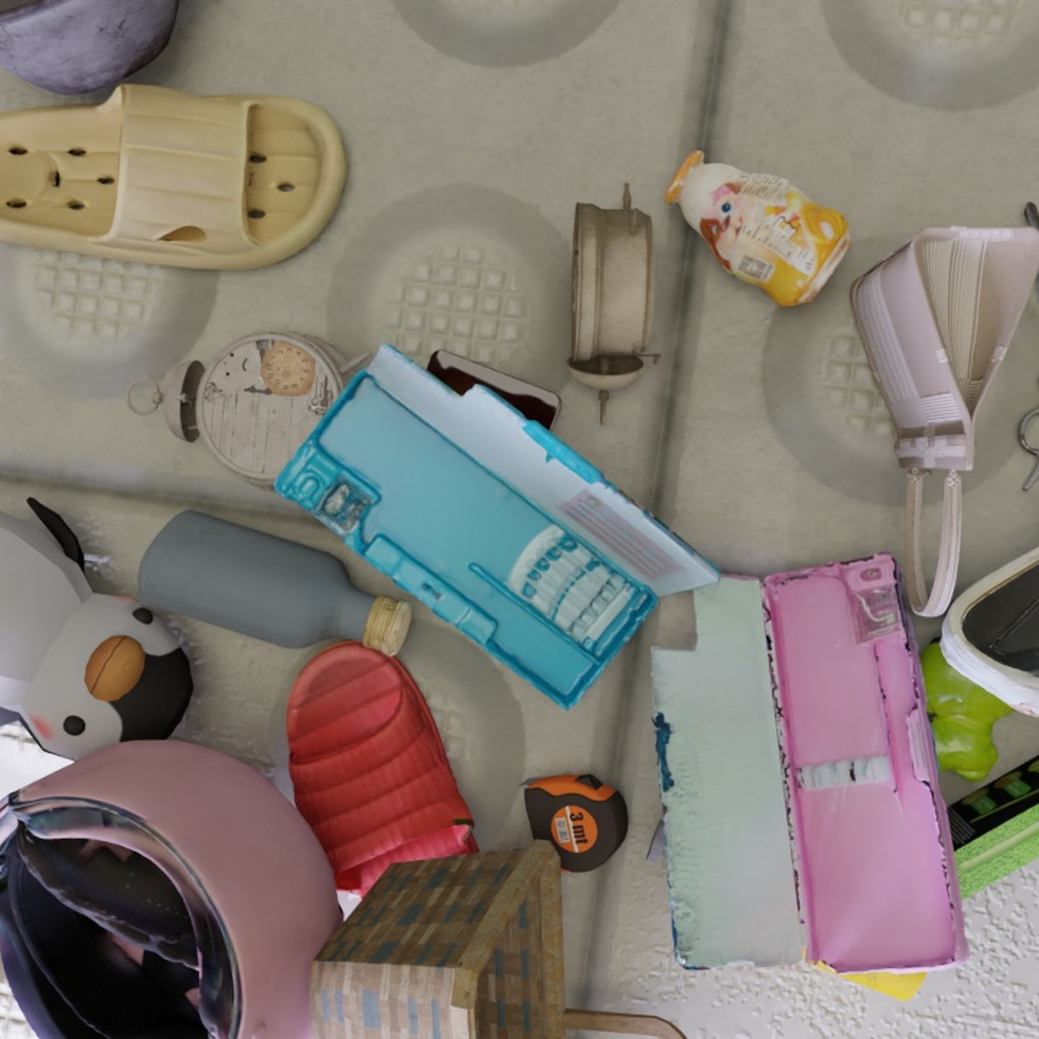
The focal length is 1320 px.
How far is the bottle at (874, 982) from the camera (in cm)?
78.0
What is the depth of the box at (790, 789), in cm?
74.8
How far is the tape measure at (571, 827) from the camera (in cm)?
81.4
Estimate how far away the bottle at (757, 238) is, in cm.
78.3
